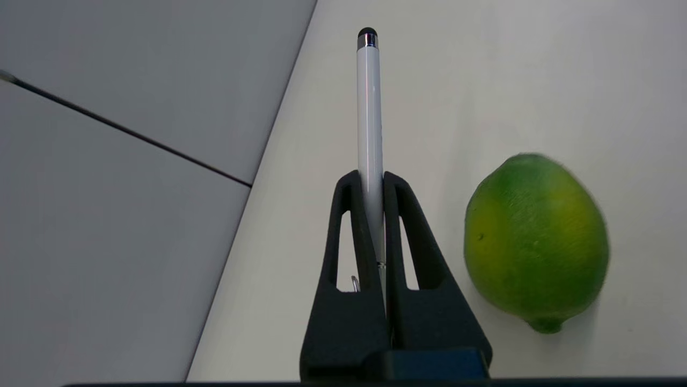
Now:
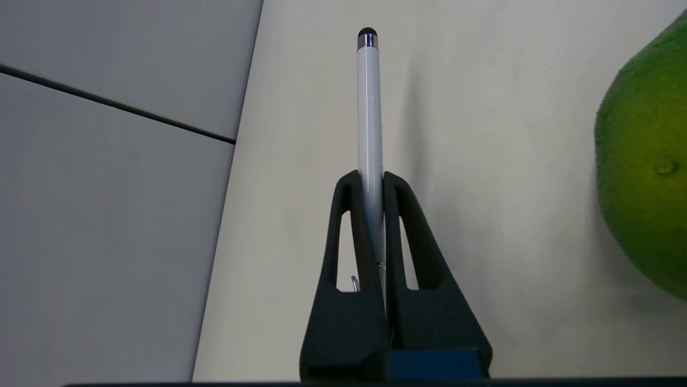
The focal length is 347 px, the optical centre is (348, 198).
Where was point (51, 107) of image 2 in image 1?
[144, 153]
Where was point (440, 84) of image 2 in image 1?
[397, 168]
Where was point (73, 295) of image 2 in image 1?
[129, 282]
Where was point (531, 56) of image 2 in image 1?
[452, 160]
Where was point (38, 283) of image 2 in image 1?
[111, 269]
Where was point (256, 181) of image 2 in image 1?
[263, 216]
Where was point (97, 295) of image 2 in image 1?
[142, 284]
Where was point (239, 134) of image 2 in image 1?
[254, 179]
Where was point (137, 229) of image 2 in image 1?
[176, 240]
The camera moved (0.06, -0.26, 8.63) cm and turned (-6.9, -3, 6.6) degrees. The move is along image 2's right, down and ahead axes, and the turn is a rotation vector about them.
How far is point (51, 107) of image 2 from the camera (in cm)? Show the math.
In image 1: (144, 153)
Lens distortion: small
With the camera's turn undone = (144, 153) rotated by (6.9, 3, -6.6) degrees = (158, 134)
Shift in x = 158 − 51 = 107 px
Pixels from centre = 158 − 348 = -190 px
Depth = (focal length × move right − pixels from centre × move ahead) / shift = (347 × 0.06 − (-190) × 8.63) / 107 = (20.82 − (-1639.7)) / 107 = 1660.52 / 107 = 15.5 cm
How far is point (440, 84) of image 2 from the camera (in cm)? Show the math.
In image 1: (397, 168)
Lens distortion: small
With the camera's turn undone = (397, 168) rotated by (6.9, 3, -6.6) degrees = (410, 118)
Shift in y = 118 − 84 = 34 px
Pixels from centre = 118 − 198 = -80 px
Depth = (focal length × move down − pixels from centre × move ahead) / shift = (347 × (-0.26) − (-80) × 8.63) / 34 = (-90.22 − (-690.4)) / 34 = 600.18 / 34 = 17.7 cm
